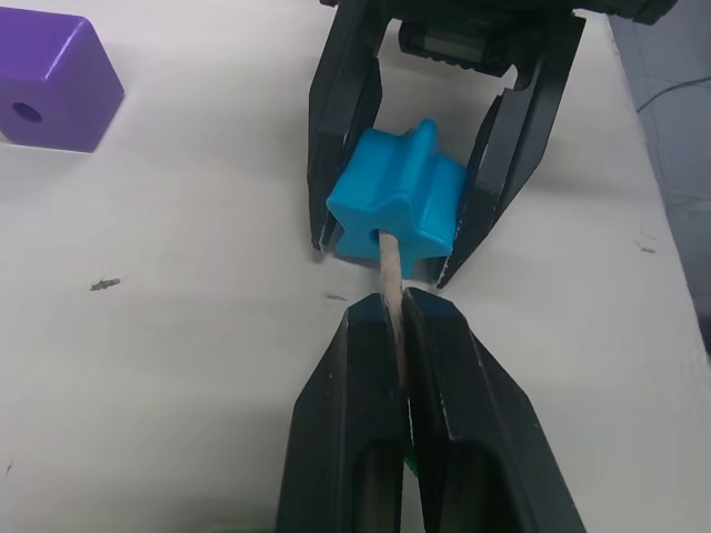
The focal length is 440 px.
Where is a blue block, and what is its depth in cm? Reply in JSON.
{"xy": [398, 188], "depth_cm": 10.0}
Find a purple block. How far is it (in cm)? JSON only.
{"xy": [60, 86], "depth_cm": 12.1}
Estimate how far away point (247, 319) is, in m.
0.114
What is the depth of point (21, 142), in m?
0.138
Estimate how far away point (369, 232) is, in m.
0.110
